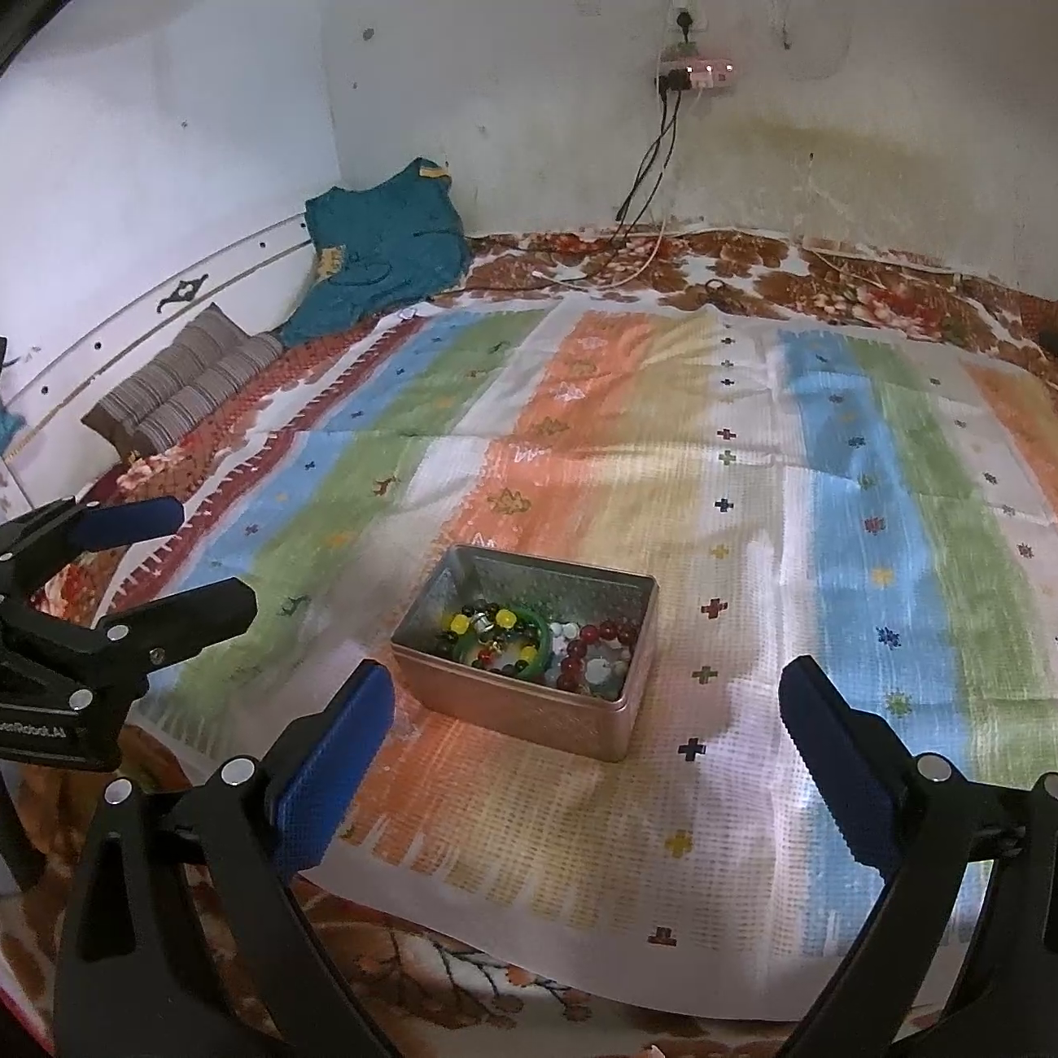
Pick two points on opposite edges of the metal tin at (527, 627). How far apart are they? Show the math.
Real size ≈ 11.2 cm
Endpoints: (501, 732), (544, 559)
Size in the image = √((544 − 501)² + (732 − 559)²) = 178 px
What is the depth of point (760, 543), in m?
0.391
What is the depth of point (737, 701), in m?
0.283
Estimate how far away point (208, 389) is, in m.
0.663
